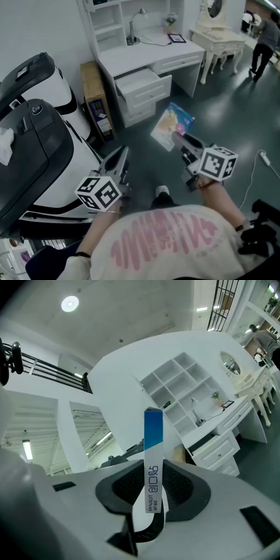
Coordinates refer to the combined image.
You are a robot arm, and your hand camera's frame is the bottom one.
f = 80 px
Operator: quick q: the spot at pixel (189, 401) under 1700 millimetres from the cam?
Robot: yes
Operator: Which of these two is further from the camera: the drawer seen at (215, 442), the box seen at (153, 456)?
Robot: the drawer
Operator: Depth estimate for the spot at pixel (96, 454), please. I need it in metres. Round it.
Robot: 5.05 metres
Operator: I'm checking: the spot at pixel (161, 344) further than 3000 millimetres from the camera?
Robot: no
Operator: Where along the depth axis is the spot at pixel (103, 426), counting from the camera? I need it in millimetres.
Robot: 3521 millimetres
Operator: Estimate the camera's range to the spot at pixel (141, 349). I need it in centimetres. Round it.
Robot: 154 centimetres
